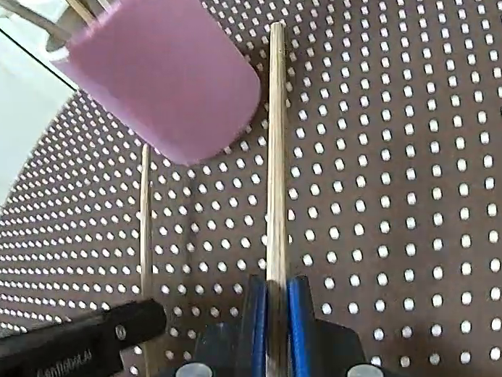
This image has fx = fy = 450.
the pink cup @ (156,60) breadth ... 74 millimetres
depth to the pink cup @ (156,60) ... 204 millimetres
